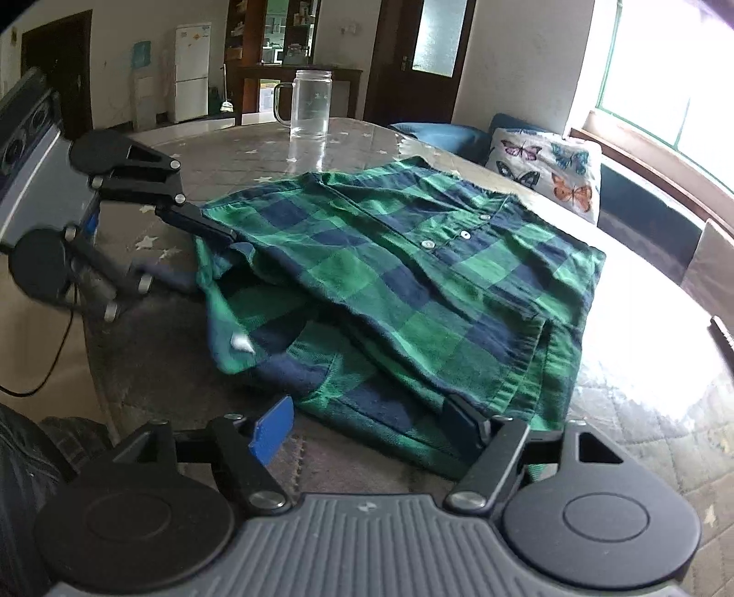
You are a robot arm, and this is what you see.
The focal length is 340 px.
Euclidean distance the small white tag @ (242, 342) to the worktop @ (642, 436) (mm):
300
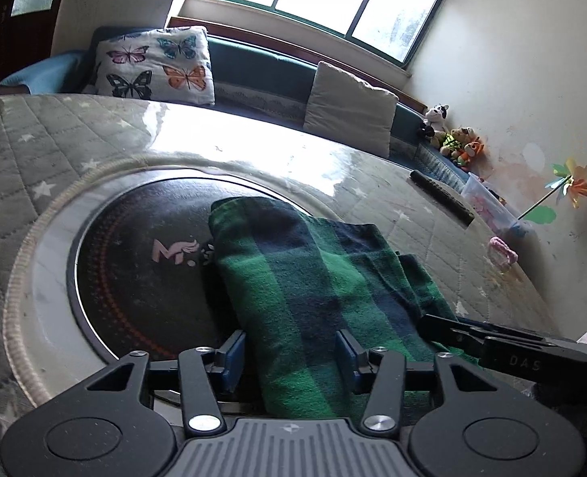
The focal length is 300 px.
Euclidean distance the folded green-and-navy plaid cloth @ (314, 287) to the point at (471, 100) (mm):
2327
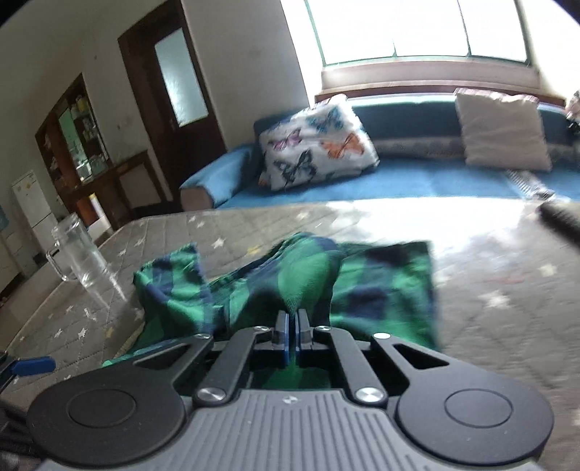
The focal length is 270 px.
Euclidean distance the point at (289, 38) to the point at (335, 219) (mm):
1760
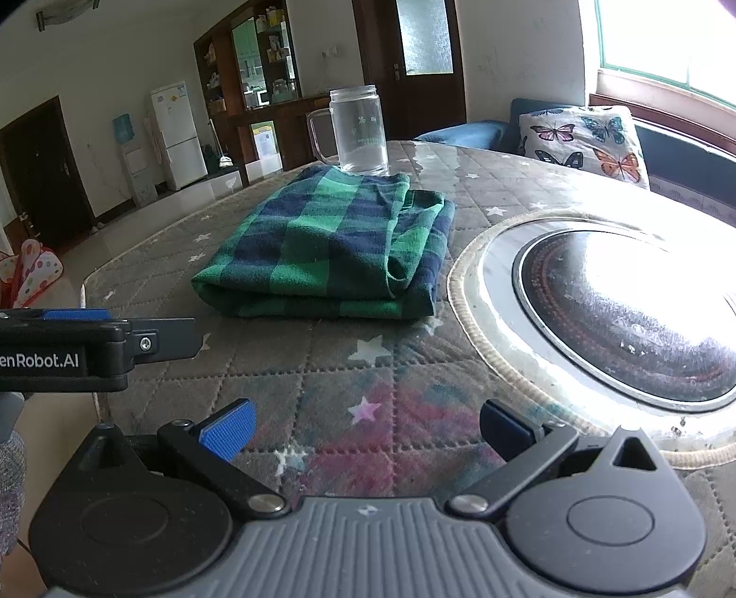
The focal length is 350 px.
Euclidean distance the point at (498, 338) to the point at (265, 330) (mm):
161
